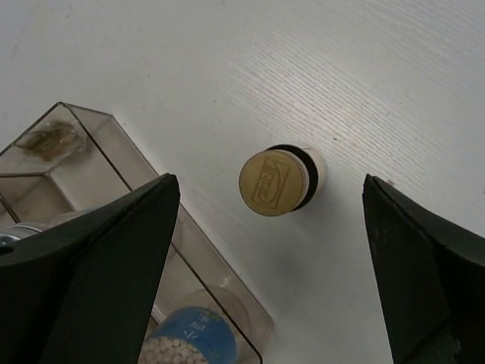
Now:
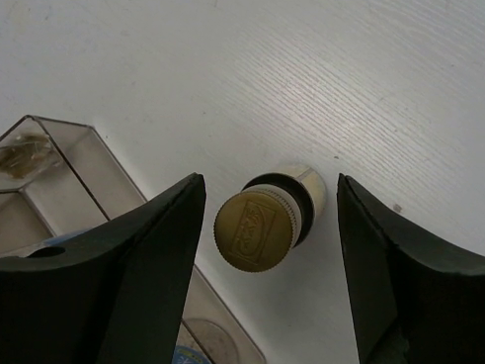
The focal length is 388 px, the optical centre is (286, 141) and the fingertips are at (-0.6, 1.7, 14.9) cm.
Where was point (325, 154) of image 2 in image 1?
[325, 137]
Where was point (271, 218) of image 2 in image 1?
[285, 172]
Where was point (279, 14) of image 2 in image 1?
[280, 10]
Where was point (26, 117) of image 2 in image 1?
[58, 103]
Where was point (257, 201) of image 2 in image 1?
[274, 158]
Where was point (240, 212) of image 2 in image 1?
[260, 168]
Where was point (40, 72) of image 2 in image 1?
[63, 66]
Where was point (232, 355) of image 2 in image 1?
[243, 317]
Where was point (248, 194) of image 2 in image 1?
[266, 154]
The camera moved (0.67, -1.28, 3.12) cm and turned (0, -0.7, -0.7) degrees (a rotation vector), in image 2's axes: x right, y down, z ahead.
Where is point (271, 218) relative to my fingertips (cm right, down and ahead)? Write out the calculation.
Same point in image 1: (285, 172)
Lens distortion: small
With the camera's turn undone = (285, 172) rotated by (0, 0.7, 0.7) degrees = (289, 172)
Shift in y = 172 − 218 = -46 px
Pixels from centre = 172 − 141 = 31 px
Depth = (focal length × move down − pixels from centre × move ahead) / shift = (388 × (-1.28) − 31 × 3.12) / (-46) = (-496.64 − 96.72) / (-46) = -593.36 / (-46) = 12.9 cm
Right of the camera = (x − centre x) × depth / focal length = (271 − 286) × 12.9 / 388 = -0.5 cm
Down from the camera = (y − centre y) × depth / focal length = (218 − 141) × 12.9 / 388 = 2.6 cm
Offset = (right, down, depth) − fingertips = (-0.5, 2.6, 12.9) − (-0.6, 1.7, 14.9) = (0.1, 0.9, -2.0) cm
Between the fingers? maybe
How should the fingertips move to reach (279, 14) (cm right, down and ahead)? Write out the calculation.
Same point in image 1: (280, 10)
Lens distortion: small
With the camera's turn undone = (280, 10) rotated by (0, 0.7, 0.7) degrees = (286, 10)
Shift in x = 286 − 279 = 7 px, too small to triangulate
Estimated depth ≈ 28.9 cm
Right of the camera = (x − centre x) × depth / focal length = (279 − 286) × 28.9 / 388 = -0.5 cm
Down from the camera = (y − centre y) × depth / focal length = (14 − 141) × 28.9 / 388 = -9.5 cm
Offset = (right, down, depth) − fingertips = (-0.5, -9.5, 28.9) − (-0.6, 1.7, 14.9) = (0.1, -11.2, 14.0) cm
Between the fingers? no
